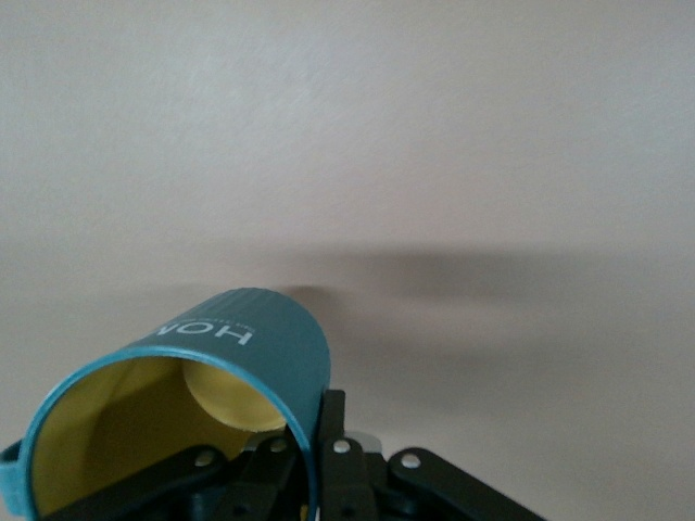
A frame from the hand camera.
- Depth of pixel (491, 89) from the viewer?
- 237 millimeters
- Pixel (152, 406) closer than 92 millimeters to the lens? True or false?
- false
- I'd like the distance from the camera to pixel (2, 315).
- 269 millimeters
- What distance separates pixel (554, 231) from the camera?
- 252 millimeters
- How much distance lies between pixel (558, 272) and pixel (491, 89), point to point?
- 117 millimeters
